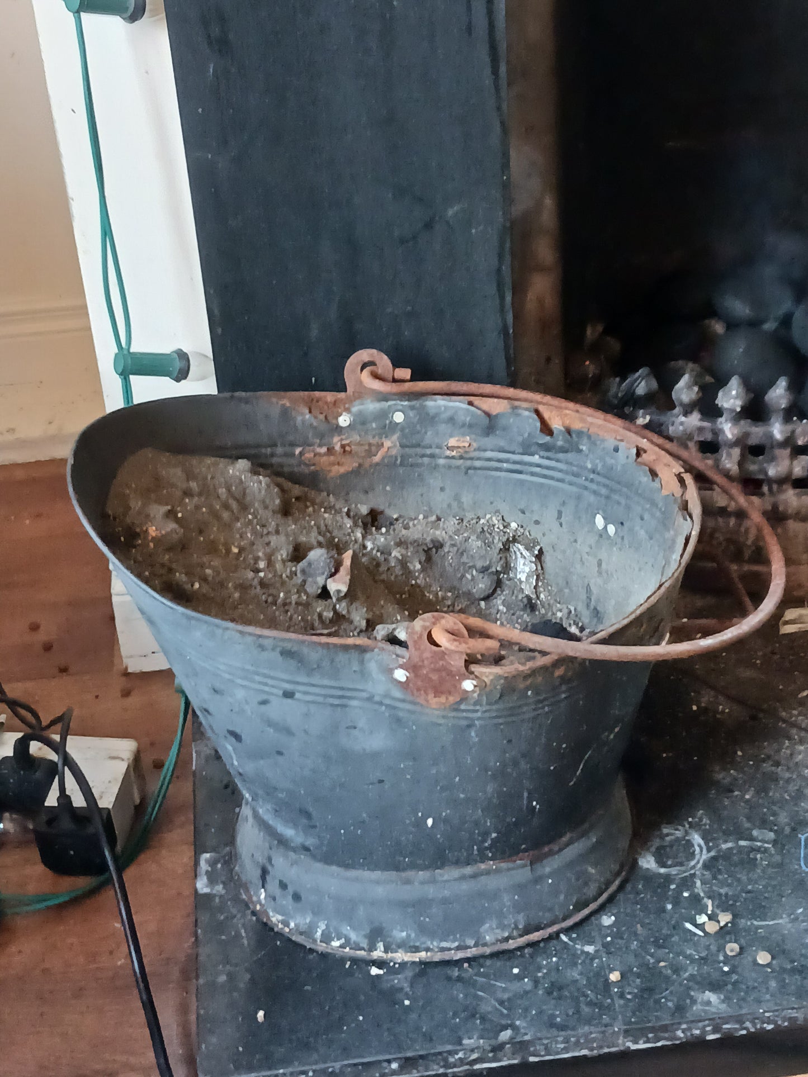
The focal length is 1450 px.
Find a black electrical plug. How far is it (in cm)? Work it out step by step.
Pixel: (71, 839)
Edges: (39, 812), (105, 867)
Size in the image = √((105 − 39)² + (867 − 812)²) = 86 px
Actual size ≈ 6.2 cm
Distance from the camera = focal length × actual size ÷ size in the image = 1450 × 6.2 ÷ 86 = 104.5 cm
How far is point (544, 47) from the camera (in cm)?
103.1
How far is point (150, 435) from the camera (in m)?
0.96
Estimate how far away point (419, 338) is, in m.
1.03
